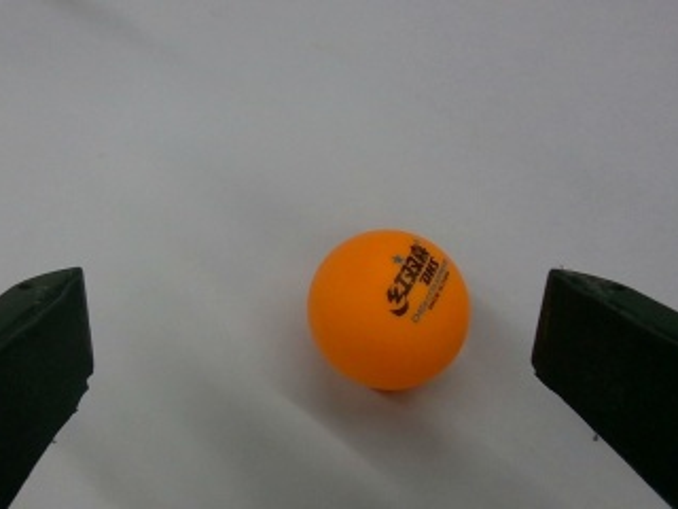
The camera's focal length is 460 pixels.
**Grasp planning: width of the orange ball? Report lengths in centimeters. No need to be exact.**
4

